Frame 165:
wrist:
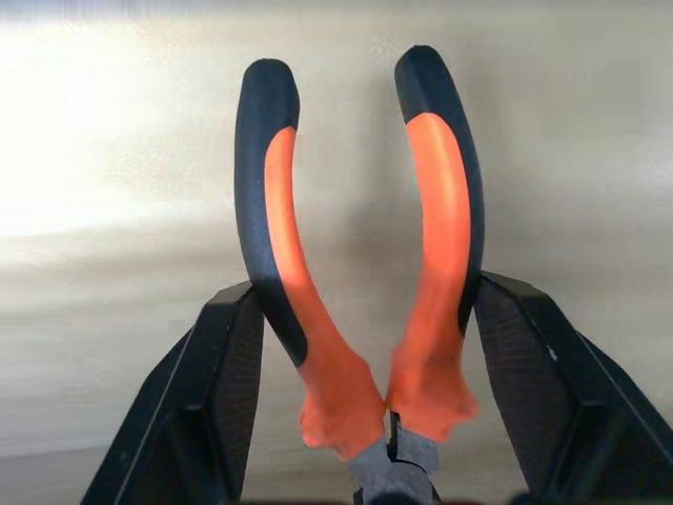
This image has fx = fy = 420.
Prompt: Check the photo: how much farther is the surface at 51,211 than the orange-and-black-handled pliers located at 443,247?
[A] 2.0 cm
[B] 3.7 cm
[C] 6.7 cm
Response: [C]

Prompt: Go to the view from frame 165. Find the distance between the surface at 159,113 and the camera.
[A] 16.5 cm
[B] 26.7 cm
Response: [A]

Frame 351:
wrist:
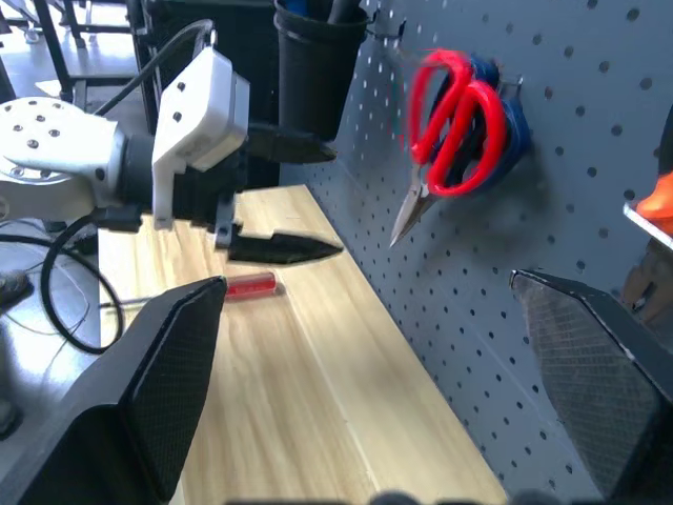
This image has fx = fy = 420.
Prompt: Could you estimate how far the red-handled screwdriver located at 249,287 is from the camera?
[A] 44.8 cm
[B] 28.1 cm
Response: [A]

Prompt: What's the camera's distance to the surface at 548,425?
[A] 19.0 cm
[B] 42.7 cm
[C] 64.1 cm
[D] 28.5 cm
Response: [D]

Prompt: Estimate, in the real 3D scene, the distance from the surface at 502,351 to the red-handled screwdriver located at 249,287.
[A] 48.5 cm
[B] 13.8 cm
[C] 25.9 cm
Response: [C]

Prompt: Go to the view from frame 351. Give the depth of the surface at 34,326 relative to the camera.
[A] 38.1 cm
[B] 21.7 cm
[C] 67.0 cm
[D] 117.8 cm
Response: [D]

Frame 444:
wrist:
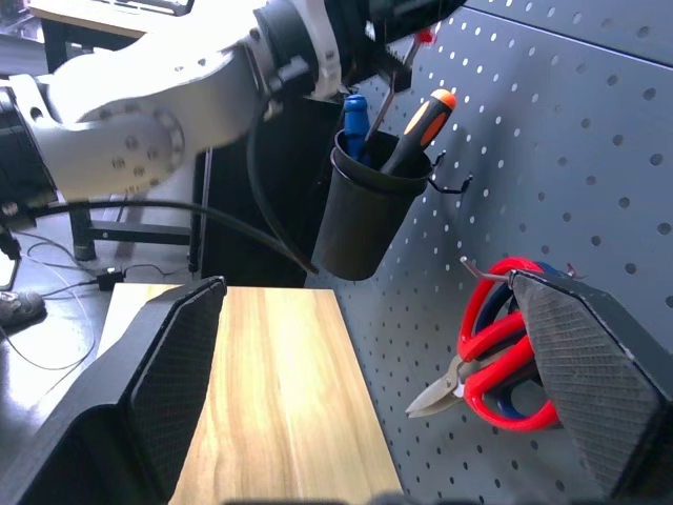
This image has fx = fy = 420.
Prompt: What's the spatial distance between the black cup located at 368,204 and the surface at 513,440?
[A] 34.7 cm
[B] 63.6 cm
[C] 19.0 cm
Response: [C]

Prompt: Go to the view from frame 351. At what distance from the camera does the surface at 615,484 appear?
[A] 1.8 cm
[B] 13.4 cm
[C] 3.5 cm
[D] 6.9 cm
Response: [D]

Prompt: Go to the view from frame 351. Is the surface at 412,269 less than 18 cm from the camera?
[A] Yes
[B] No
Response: [B]

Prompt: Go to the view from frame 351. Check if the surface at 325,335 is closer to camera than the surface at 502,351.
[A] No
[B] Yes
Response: [A]

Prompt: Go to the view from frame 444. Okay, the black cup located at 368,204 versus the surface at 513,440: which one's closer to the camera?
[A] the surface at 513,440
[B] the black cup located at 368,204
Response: [A]

